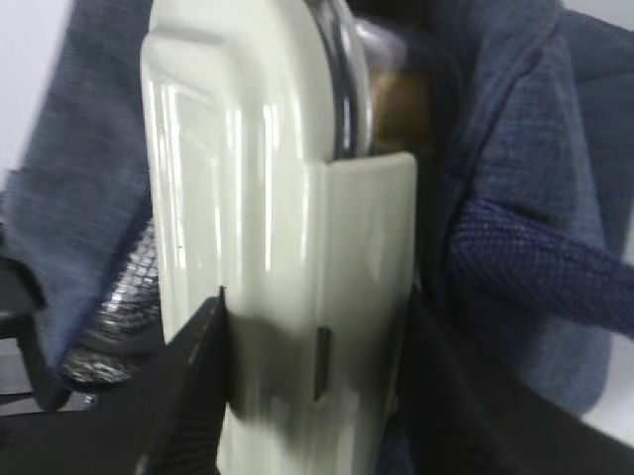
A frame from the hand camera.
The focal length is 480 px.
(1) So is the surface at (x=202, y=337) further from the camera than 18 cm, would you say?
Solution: No.
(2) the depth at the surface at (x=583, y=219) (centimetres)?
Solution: Approximately 10.8 cm.
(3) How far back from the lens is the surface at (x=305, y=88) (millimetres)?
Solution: 84 mm, roughly.
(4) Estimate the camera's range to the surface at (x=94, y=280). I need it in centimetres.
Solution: About 19.6 cm from the camera.
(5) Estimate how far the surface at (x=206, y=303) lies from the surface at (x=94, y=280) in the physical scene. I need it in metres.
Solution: Approximately 0.109 m.
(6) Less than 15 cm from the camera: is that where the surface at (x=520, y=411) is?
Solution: Yes.
